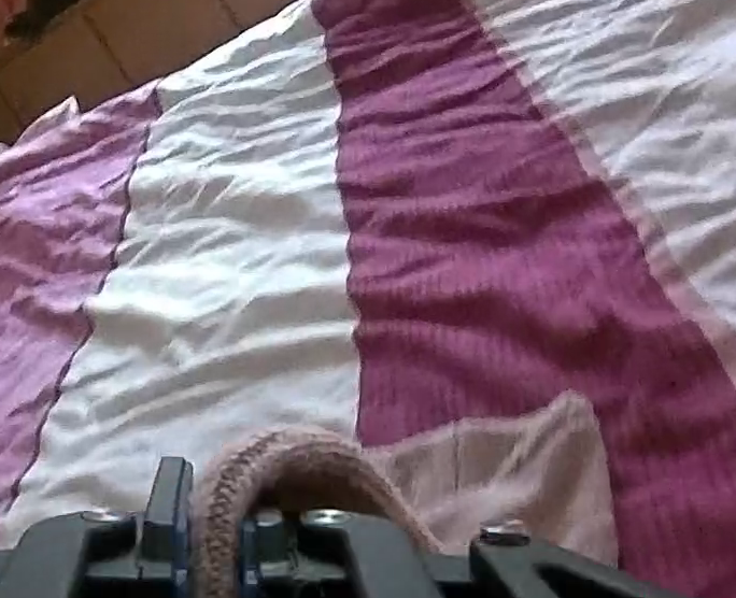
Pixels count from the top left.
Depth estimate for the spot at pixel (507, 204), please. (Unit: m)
That's 0.531 m.
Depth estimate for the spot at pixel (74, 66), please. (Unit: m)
That's 2.327 m.
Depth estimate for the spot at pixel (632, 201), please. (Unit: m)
That's 0.452 m.
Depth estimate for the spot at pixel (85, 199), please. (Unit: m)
That's 1.011 m.
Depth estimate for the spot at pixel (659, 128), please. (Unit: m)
That's 0.496 m.
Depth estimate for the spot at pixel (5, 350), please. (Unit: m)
That's 0.831 m.
